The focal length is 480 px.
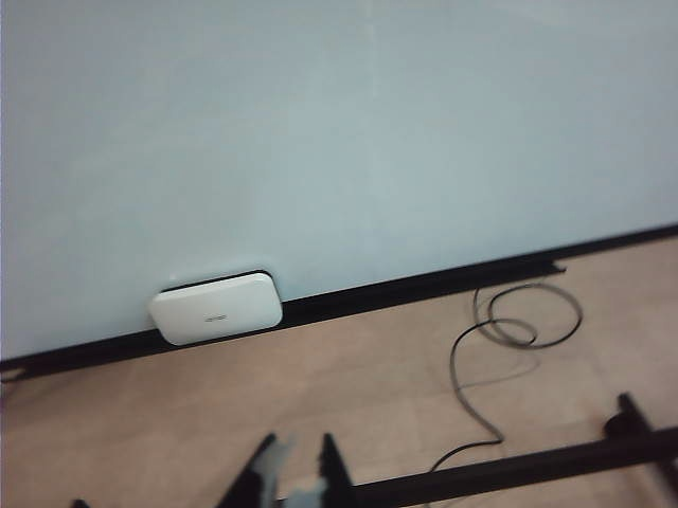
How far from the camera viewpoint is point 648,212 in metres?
0.465

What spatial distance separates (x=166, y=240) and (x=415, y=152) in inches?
10.08

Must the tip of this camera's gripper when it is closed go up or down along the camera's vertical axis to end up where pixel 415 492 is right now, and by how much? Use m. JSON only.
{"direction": "down", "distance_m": 0.300}

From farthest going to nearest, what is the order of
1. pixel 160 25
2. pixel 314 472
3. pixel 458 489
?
pixel 314 472 > pixel 458 489 > pixel 160 25

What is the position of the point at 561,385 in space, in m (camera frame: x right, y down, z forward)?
(0.517, 0.318, 1.155)

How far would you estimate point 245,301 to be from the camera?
1.576 ft

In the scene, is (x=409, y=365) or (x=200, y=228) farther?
(x=409, y=365)

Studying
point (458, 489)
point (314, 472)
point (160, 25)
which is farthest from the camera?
point (314, 472)

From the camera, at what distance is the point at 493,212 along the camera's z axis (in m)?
0.464

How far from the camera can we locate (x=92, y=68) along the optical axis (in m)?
0.395

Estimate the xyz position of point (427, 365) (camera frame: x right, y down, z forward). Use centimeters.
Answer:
(22.6, 31.0, 132.0)

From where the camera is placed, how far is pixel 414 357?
1.361 m

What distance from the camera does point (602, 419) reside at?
105.4 cm

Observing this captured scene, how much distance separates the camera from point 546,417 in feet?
3.594

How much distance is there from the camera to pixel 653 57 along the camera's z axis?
393mm

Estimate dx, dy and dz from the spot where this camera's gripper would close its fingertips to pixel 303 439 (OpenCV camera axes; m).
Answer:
(-0.096, 0.435, 1.122)

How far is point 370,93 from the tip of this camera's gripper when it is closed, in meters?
0.355

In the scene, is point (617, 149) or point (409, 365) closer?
point (617, 149)

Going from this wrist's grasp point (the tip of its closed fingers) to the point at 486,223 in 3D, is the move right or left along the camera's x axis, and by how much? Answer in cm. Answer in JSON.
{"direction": "right", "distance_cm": 14.7}

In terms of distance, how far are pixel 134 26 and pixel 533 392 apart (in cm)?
112.0

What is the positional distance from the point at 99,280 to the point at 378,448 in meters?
0.839

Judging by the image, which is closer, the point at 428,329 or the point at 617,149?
the point at 617,149

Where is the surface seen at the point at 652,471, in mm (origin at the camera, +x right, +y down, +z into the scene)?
(595, 425, 933)

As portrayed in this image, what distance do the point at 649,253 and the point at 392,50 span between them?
4.672ft

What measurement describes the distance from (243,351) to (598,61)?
1391mm

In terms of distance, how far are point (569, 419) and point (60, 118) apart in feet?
3.627

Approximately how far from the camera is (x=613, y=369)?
1155mm
